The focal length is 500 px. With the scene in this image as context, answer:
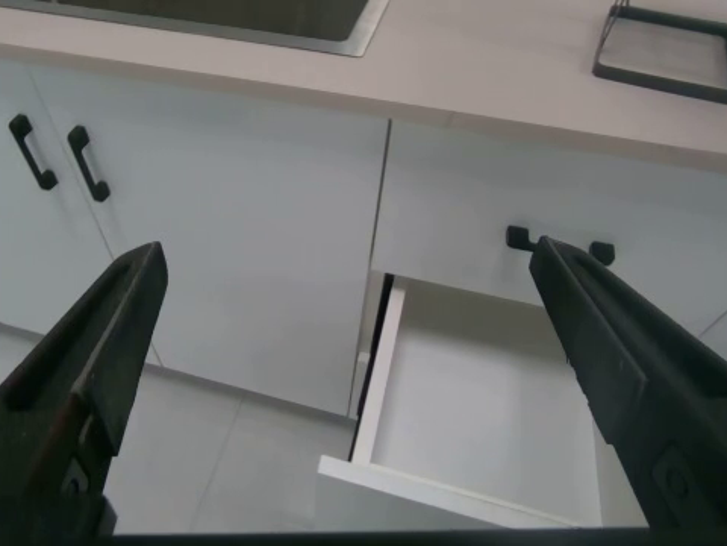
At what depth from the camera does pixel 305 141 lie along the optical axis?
50.8 centimetres

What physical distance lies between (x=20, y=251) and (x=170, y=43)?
1.698ft

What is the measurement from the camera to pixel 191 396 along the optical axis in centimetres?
107.6

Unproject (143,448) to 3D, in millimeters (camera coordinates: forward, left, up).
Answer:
(994, 466, -369)

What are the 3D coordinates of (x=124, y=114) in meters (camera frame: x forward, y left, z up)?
(0.521, 0.263, 0.175)

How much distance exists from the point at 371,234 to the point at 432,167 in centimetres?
12.2

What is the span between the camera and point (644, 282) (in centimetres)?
57.5

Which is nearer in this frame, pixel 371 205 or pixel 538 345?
pixel 371 205

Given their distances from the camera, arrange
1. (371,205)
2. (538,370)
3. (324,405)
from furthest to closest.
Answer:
(324,405)
(538,370)
(371,205)

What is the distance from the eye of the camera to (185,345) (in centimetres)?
90.2

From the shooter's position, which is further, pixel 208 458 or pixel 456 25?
pixel 208 458

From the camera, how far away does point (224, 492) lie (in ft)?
3.15

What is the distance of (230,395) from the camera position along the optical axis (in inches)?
42.91

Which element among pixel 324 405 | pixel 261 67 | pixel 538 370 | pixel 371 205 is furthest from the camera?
pixel 324 405

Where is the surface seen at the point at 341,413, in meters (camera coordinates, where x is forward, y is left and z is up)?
(0.982, 0.048, -0.278)

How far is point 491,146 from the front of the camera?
477 millimetres

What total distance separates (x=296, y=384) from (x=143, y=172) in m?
0.51

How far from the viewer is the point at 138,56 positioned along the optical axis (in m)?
0.46

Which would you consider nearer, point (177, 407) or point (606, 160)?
point (606, 160)

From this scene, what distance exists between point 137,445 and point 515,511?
822mm

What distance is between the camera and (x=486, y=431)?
710 millimetres

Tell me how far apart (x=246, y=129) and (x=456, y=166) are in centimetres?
21.8

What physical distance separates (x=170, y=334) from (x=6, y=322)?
1.393ft
